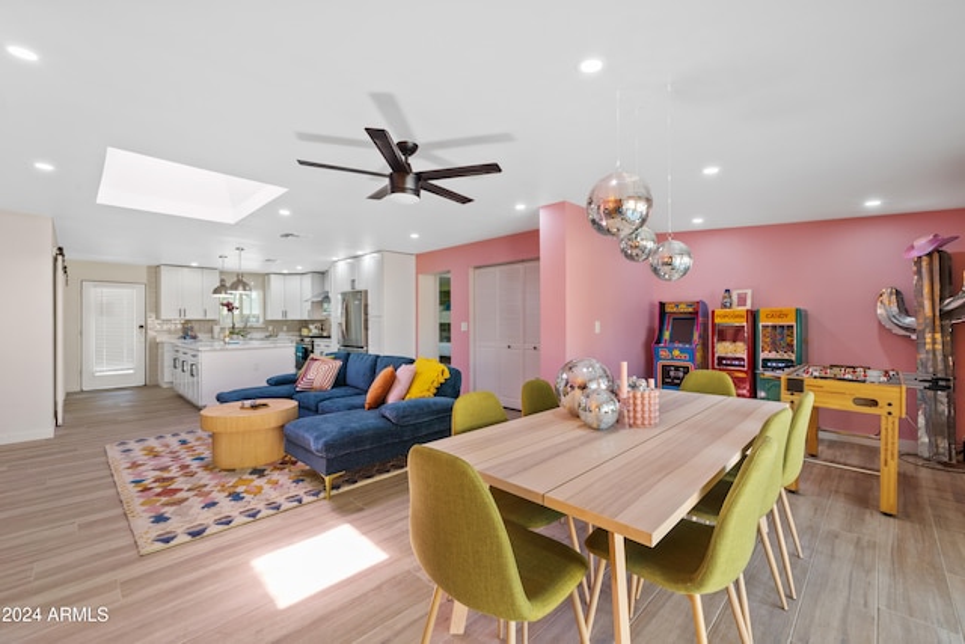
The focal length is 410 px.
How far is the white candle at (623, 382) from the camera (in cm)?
222.2
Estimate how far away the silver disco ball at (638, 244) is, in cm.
246.1
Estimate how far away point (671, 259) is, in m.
2.531
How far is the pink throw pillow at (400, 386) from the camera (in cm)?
370.5
